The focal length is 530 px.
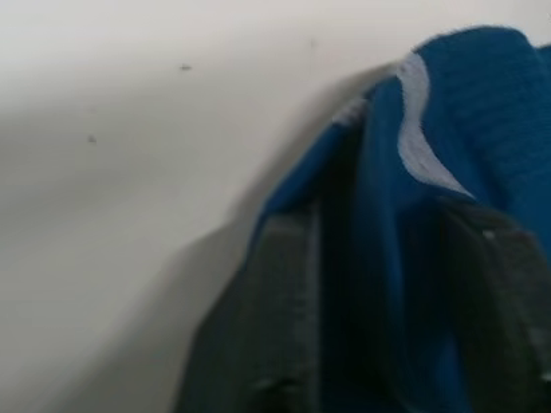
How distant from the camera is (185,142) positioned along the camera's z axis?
4.32 inches

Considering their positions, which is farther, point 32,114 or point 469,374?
point 32,114

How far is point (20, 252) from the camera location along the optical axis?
0.093 metres

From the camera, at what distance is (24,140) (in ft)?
0.321

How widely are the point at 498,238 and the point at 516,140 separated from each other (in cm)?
5.3

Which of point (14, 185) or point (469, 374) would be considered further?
point (14, 185)

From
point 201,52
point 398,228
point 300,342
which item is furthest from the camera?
point 201,52

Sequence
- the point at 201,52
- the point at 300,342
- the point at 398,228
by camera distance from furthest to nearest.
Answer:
the point at 201,52 > the point at 398,228 > the point at 300,342

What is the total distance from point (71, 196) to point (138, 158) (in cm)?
1.4

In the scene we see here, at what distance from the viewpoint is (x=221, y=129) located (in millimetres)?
114

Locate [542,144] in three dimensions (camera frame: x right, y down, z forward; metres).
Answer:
(0.062, -0.014, 0.117)

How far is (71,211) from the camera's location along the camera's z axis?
0.098 m

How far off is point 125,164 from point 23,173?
1.7 centimetres

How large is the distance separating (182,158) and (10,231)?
0.107 ft

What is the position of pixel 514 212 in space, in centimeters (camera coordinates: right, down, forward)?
(5.4, 0.1, 11.4)

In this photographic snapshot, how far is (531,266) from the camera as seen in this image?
0.067 m

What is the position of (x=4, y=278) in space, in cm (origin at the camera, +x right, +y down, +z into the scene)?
(-4.3, 1.1, 9.1)

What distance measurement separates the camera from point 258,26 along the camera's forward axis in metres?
0.127

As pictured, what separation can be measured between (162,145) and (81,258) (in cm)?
2.6

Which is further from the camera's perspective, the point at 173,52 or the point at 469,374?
the point at 173,52

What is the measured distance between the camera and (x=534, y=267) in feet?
0.219

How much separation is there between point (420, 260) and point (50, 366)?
62mm

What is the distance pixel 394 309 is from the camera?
0.084 meters
